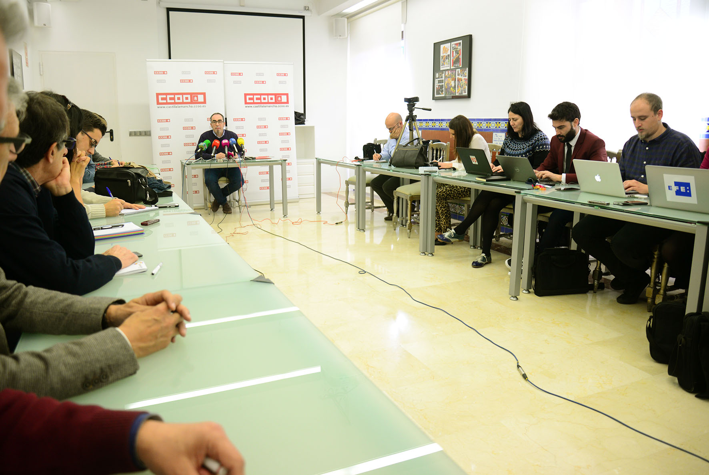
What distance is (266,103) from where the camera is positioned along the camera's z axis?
7.39m

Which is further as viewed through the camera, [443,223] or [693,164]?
[443,223]

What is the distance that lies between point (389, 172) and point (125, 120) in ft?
15.5

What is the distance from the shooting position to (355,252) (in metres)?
4.56

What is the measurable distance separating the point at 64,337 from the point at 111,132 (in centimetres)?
604

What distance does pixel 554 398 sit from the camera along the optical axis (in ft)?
6.89

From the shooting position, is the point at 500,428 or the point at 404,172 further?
the point at 404,172

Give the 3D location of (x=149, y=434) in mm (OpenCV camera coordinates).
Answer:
(-237, 227, 594)

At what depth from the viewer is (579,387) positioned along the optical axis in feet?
7.18

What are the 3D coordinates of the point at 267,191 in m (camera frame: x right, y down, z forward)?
(-1.29, -0.68, 7.63)

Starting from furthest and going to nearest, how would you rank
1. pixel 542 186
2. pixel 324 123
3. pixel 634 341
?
pixel 324 123, pixel 542 186, pixel 634 341

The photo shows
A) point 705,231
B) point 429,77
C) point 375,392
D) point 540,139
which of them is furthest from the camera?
point 429,77

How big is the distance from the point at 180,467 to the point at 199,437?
0.04 m

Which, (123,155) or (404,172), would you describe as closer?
(404,172)

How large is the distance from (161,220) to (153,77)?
523 centimetres

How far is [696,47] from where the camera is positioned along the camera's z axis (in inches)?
139

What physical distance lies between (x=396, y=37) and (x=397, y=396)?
20.5 ft

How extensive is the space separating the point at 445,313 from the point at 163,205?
68.5 inches

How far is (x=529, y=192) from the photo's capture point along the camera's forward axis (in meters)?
3.23

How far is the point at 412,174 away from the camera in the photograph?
450cm

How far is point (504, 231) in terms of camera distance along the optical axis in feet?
17.7

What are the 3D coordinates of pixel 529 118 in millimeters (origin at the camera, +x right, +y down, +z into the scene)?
(1429, -966, 4195)

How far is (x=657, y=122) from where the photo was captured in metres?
3.14
